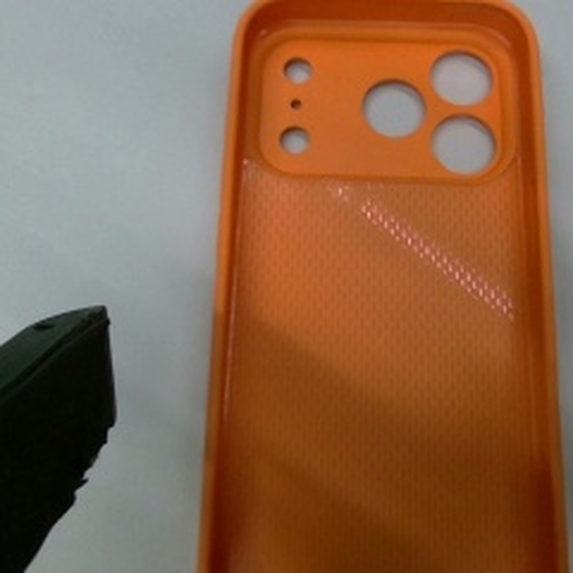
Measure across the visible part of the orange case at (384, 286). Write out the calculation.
Physical size ≈ 7.6 cm
Endpoints: (218, 286), (550, 286)
Size in the image = 550 - 218 = 332 px
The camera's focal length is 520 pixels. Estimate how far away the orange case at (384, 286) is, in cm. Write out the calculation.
Distance from the camera = focal length · physical size / size in the image = 520 · 7.6 / 332 = 11.9 cm
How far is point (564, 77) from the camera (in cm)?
13.2
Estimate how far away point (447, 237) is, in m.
0.124
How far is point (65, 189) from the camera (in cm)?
12.9
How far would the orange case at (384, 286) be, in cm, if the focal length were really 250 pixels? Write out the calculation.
Distance from the camera = focal length · physical size / size in the image = 250 · 7.6 / 332 = 5.7 cm
